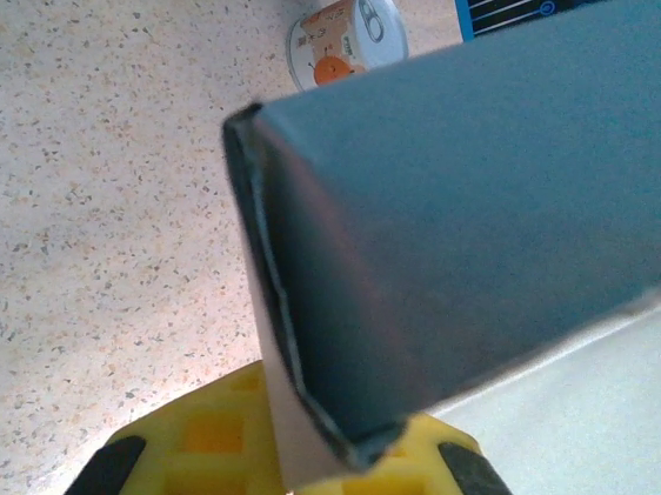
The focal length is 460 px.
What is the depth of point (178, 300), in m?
0.26
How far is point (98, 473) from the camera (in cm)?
5.5
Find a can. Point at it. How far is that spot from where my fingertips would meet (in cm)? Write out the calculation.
Where the fingertips would meet: pixel (290, 390), depth ≈ 9.3 cm
Can: pixel (356, 35), depth ≈ 30.9 cm
Forward = object depth - fingertip depth = 30.9 - 9.3 = 21.6 cm
Right of the fingertips ≈ 4.8 cm
Down from the fingertips ≈ -16.1 cm
Total distance = √(forward² + right² + down²) = √(21.6² + 4.8² + (-16.1)²) = 27.4 cm
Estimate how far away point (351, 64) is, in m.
0.32
